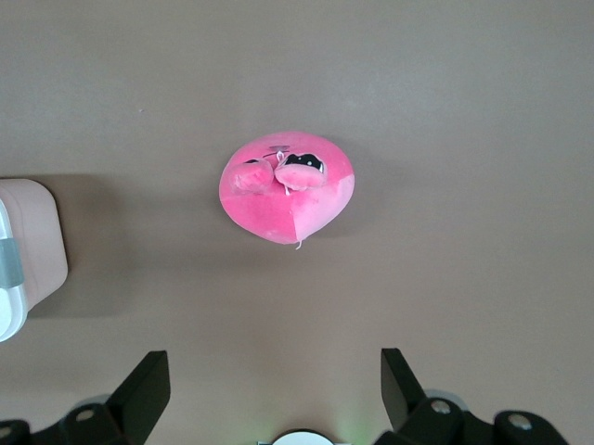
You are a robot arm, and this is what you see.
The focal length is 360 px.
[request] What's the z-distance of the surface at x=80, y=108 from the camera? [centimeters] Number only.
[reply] 55.4
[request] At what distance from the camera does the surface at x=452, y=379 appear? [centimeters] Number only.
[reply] 64.3
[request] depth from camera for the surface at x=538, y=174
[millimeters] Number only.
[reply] 549
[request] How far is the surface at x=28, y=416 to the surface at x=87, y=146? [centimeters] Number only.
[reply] 55.5
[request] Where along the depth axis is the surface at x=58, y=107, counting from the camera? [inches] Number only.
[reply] 21.8
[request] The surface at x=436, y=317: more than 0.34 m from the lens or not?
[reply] yes
